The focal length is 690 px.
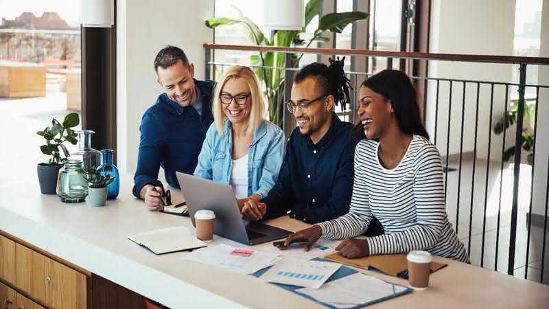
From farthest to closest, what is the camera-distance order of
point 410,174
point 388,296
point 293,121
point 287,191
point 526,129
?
point 526,129, point 293,121, point 287,191, point 410,174, point 388,296

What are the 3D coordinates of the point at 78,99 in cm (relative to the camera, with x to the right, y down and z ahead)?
(-135, -38, 479)

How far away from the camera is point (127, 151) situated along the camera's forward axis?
15.9 ft

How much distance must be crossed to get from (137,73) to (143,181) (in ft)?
7.09

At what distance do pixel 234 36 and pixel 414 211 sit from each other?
3.86 m

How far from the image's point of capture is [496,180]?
267 inches

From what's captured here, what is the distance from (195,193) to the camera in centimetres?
229

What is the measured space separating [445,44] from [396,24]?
563mm

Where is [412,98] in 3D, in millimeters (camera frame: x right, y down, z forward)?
(457, -185, 2293)

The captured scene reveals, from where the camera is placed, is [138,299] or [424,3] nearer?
[138,299]

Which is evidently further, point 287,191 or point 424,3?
point 424,3

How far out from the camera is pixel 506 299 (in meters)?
1.71

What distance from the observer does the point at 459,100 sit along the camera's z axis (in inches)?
291

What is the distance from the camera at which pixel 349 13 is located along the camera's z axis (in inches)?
212

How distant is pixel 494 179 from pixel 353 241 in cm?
515

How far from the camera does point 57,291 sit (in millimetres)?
2361

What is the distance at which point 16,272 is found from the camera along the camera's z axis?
2.58 meters

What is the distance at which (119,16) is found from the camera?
4.69m

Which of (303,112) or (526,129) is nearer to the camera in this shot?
(303,112)

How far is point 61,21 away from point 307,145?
2685 mm

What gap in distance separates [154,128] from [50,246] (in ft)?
2.88

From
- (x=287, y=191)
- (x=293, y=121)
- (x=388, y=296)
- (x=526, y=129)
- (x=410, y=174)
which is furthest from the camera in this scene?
(x=526, y=129)

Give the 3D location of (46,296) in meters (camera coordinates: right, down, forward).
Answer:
(-0.80, 0.50, 2.43)
